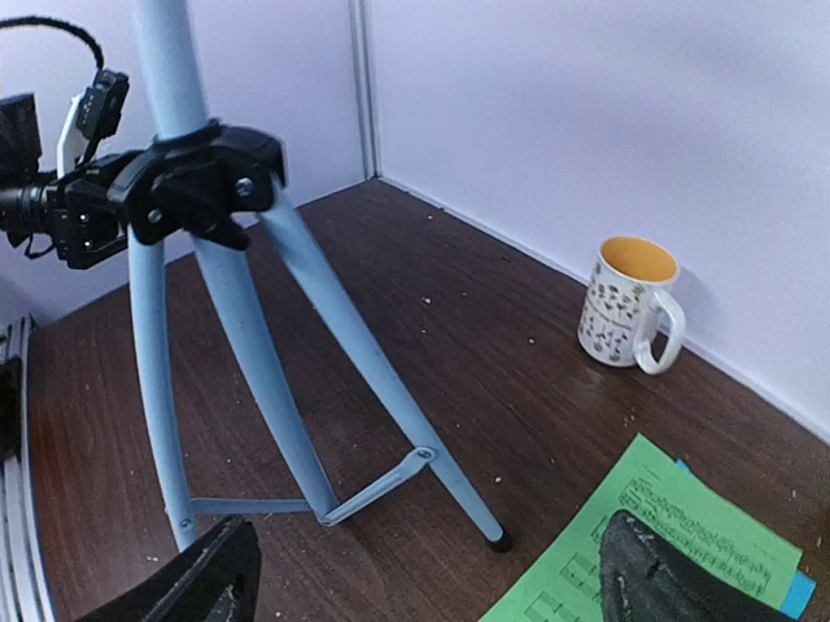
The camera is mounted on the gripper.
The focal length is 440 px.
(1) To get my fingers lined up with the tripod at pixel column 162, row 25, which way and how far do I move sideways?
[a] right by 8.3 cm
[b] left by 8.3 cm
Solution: [b] left by 8.3 cm
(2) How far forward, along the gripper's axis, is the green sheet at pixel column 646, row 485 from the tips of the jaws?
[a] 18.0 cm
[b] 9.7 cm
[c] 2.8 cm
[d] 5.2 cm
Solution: [a] 18.0 cm
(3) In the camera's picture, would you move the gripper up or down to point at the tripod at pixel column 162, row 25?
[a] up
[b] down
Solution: [a] up
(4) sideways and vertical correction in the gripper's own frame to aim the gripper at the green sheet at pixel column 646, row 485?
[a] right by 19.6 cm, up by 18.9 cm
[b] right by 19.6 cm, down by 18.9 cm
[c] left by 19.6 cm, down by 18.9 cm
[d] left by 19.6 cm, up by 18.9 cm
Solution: [b] right by 19.6 cm, down by 18.9 cm
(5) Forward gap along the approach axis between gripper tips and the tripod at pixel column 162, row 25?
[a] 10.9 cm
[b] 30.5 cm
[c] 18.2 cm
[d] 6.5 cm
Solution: [d] 6.5 cm
